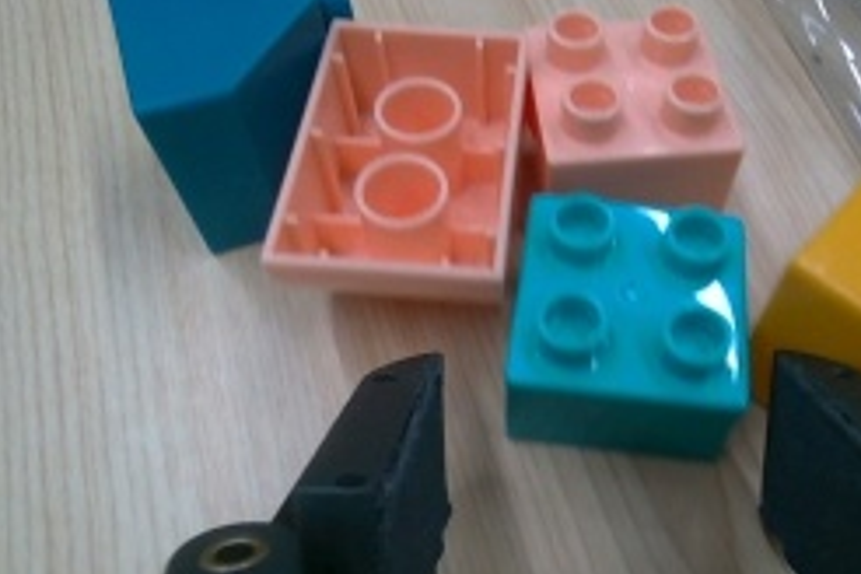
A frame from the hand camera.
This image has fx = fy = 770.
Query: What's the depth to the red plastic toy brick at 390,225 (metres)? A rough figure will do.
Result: ~0.10 metres
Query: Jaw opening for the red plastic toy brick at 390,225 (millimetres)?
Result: ~31 millimetres
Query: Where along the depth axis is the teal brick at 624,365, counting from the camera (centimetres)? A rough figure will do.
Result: ~10 centimetres
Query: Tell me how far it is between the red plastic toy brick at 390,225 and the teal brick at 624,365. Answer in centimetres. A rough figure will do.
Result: ~4 centimetres
